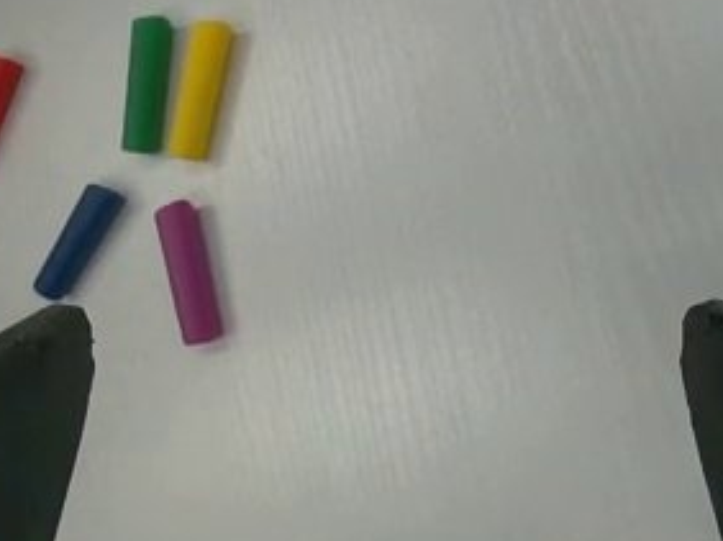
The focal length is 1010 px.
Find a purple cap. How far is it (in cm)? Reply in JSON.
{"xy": [178, 219], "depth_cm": 29.7}
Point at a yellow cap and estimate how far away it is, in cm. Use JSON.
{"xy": [211, 37], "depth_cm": 29.5}
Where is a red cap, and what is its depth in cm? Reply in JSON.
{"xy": [1, 75], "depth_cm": 33.4}
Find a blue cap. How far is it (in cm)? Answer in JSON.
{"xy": [98, 206], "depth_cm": 31.1}
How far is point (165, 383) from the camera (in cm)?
30.5
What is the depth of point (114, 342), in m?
0.315
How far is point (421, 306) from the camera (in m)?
0.268
